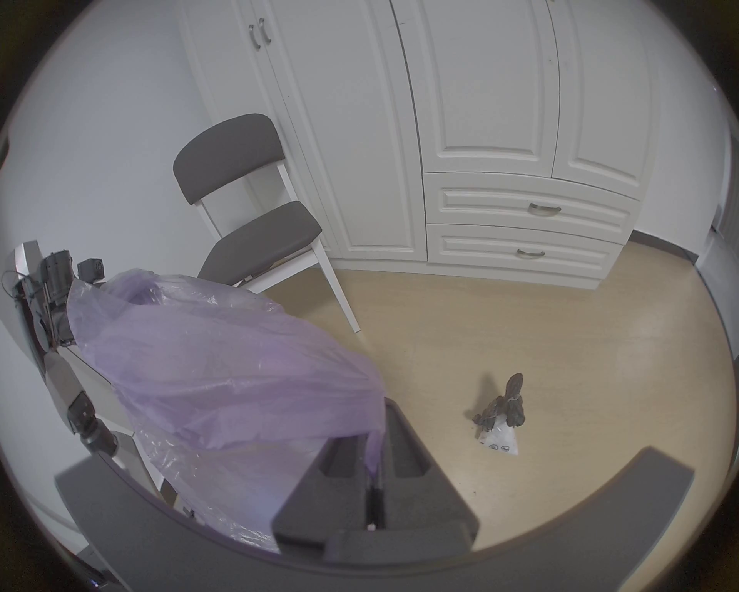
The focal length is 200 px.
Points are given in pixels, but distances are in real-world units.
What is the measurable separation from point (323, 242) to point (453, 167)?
2.076ft

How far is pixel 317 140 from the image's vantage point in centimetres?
54.6

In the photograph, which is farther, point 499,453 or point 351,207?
point 351,207

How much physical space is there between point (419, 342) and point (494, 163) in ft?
1.995

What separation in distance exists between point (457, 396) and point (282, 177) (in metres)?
0.931

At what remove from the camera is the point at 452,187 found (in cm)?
54.9

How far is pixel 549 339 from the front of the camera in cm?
53.9

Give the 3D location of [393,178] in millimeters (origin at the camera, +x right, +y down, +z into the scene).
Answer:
(79, -383, 589)

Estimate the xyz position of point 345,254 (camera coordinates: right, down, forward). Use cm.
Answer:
(-11.4, -19.6, 93.2)

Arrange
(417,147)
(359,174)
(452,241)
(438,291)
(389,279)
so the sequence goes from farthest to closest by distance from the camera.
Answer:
(389,279), (438,291), (452,241), (359,174), (417,147)

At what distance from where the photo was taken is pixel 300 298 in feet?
3.151

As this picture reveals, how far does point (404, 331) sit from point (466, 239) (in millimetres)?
404

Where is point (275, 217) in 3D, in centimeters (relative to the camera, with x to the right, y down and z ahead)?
(-29.8, -24.9, 57.5)

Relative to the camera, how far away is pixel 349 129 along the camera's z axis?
50.0 centimetres

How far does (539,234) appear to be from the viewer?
53.9cm

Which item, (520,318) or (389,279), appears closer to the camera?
(520,318)

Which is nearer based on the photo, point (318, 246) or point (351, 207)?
point (318, 246)

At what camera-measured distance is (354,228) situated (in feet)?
2.623

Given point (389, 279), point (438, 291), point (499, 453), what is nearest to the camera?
point (499, 453)

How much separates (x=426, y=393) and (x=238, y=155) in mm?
971

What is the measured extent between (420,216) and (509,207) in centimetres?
29.9

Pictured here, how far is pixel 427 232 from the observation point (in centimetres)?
70.5

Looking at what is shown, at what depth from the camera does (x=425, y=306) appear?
30.01 inches
